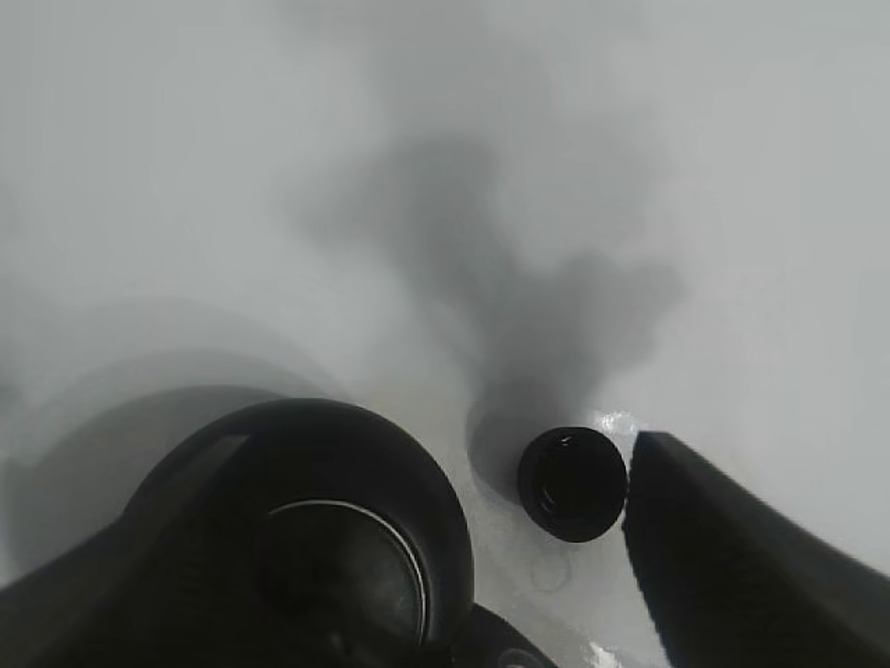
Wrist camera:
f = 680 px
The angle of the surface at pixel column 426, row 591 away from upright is 74 degrees.
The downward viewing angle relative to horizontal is 72 degrees.
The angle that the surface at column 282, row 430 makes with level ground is 54 degrees.
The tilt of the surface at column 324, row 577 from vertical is 80 degrees.
